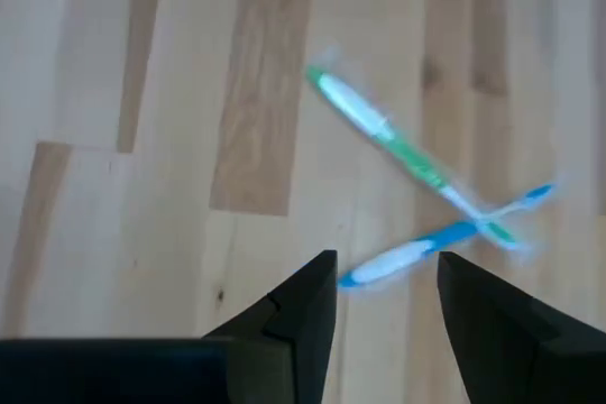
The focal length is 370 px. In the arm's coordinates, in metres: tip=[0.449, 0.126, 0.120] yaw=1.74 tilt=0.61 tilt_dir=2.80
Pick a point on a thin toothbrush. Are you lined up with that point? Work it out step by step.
Thin toothbrush: pixel (345, 99)
Going straight down, the gripper lands at: (304, 265)
Offset right in the image ≈ 0.022 m
Offset up in the image ≈ 0.108 m
Image right, in the arm's axes = (cos(yaw), sin(yaw)) = (cos(1.74), sin(1.74)) = (-0.168, 0.986)
Image up, in the arm's axes = (-sin(yaw), cos(yaw)) = (-0.986, -0.168)
Move = offset right × image right + offset up × image up = 0.022 × (-0.168, 0.986) + 0.108 × (-0.986, -0.168) = (-0.110, 0.004) m
Target = tip + move = (0.449, 0.126) + (-0.110, 0.004) = (0.339, 0.130) m
Length of the move = √((-0.110)² + 0.004²) = 0.110 m
Lined up (within 0.02 m)? 0.110 ≥ 0.02, so no
